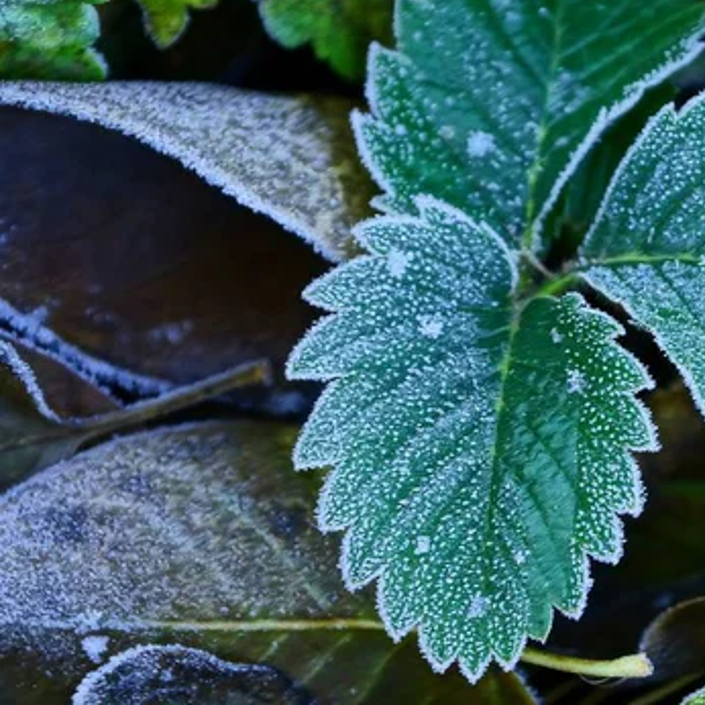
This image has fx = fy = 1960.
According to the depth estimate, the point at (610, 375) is 24.6 cm from the camera.
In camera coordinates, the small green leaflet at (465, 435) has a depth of 24.8 cm.
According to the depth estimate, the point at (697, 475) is 27.5 cm from the camera.
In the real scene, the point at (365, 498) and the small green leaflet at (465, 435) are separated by 1.5 cm, point to point.
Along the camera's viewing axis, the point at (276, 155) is 26.5 cm out.
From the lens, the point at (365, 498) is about 24.4 cm away.
